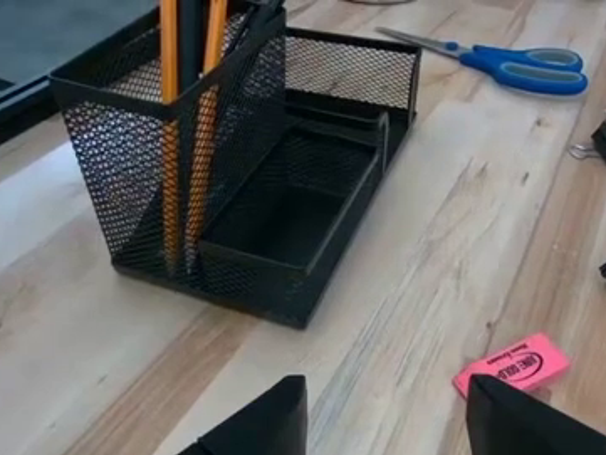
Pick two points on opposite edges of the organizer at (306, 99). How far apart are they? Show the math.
Physical size ≈ 11.6 cm
Edge pixels: (175, 287), (250, 38)
Size in the image = √((250 - 175)² + (287 - 38)²) = 260 px
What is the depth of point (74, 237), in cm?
29.0
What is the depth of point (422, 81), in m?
0.43
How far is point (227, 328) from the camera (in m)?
0.25
